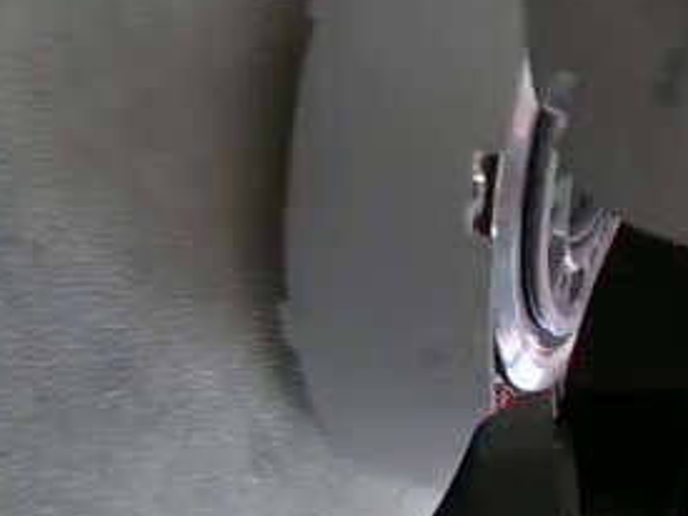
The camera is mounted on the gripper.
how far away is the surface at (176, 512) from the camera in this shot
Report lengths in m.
~0.14 m

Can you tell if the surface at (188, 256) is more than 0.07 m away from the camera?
Yes

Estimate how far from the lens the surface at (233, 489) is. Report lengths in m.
~0.16 m

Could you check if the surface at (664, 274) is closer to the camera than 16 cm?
Yes

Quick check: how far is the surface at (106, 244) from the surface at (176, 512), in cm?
~4 cm

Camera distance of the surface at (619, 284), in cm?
~8 cm

